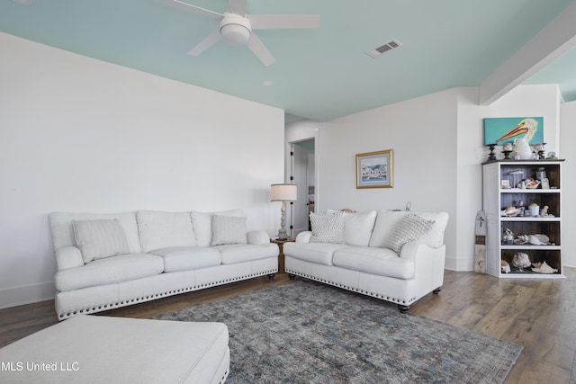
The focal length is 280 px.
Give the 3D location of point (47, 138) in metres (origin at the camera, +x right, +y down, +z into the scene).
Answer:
(-2.56, -0.56, 3.01)

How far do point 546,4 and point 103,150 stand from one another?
4526 millimetres

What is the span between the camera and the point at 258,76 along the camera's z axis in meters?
3.75

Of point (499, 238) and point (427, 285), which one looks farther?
point (499, 238)

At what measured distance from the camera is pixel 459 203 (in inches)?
164

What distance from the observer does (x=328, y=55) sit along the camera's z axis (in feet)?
10.4

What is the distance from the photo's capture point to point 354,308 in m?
2.65

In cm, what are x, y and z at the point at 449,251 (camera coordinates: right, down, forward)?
(241, 88, 422)

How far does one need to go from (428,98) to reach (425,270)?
293 centimetres

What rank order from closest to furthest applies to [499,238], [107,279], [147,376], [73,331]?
[147,376] → [73,331] → [107,279] → [499,238]

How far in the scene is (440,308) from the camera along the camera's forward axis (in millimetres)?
2689

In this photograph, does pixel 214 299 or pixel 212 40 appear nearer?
pixel 212 40

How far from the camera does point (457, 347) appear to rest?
1.95 meters

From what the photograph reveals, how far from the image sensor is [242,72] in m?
3.61

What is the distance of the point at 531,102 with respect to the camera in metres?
4.05

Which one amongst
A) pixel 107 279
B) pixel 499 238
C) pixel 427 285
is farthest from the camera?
pixel 499 238

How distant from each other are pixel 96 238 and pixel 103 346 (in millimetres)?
1896

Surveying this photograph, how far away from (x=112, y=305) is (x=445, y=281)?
3.71 metres

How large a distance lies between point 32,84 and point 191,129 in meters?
1.70

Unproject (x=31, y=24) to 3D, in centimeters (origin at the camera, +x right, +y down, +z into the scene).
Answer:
(-240, -157, 265)

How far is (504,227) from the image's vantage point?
407cm

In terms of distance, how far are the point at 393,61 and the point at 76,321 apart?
3.69 metres

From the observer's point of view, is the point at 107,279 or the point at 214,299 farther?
the point at 214,299
